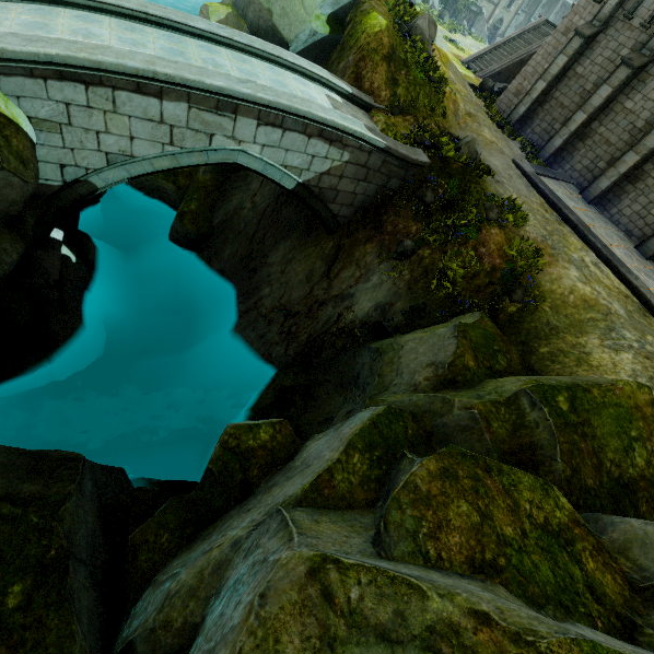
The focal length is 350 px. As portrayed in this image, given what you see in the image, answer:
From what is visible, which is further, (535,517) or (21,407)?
(21,407)

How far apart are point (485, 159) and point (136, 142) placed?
39.9ft

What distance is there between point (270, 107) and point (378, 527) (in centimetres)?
906

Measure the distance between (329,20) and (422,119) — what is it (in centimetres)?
518

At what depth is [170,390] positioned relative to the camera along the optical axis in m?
13.9

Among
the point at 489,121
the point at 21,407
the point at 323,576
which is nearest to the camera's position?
the point at 323,576

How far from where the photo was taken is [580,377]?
749 cm

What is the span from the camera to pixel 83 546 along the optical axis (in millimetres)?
6216

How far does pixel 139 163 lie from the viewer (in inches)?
343

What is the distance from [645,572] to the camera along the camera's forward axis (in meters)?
4.32

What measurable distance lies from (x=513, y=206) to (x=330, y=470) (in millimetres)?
10596

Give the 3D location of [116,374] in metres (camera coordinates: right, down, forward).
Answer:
(-8.27, 1.87, 13.85)

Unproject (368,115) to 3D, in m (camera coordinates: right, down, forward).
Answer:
(1.47, -7.58, 12.48)

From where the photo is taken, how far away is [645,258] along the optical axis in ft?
45.1

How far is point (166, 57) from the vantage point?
7.59 metres

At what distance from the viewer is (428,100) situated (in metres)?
13.1

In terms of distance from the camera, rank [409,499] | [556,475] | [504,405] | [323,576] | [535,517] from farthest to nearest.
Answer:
[504,405] → [556,475] → [535,517] → [409,499] → [323,576]

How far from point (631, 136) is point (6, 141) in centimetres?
2098

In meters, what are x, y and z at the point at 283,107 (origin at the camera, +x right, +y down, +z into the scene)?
(-1.05, -5.33, 8.50)

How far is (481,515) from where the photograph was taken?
4173 millimetres

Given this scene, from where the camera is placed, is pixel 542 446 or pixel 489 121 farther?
pixel 489 121

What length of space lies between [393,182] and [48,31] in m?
9.28
